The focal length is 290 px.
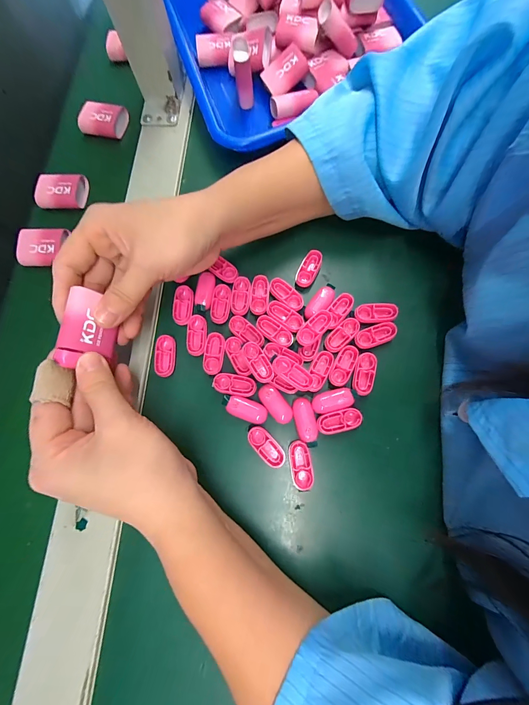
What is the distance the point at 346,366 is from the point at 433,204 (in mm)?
141

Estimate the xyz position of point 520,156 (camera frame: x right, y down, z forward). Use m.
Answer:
(0.138, -0.106, 0.158)

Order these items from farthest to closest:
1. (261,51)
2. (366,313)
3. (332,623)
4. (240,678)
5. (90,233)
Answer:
(261,51), (366,313), (90,233), (332,623), (240,678)

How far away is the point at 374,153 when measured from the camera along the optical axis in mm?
220

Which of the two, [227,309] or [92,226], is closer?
[92,226]

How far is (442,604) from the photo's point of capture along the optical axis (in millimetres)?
192

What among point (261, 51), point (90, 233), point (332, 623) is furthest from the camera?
point (261, 51)

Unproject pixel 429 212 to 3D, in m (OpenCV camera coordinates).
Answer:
(0.130, -0.110, 0.230)

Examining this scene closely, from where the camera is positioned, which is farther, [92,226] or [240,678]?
[92,226]

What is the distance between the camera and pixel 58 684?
1.268 ft

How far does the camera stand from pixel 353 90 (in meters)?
0.239

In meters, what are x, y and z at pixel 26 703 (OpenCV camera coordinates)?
(-0.288, 0.426, 0.354)

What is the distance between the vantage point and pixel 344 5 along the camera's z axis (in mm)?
290

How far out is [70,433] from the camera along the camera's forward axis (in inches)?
6.71

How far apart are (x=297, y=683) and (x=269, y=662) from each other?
0.050ft

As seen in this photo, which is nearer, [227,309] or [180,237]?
[180,237]

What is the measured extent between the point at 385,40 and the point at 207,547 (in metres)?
0.485

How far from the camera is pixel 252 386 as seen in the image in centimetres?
23.2

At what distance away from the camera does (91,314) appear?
0.629ft

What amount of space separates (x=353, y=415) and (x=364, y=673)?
13.8 cm

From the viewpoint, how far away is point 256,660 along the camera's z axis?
0.145 meters

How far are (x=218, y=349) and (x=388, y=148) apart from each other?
0.654ft

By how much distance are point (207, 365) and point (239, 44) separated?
310 millimetres
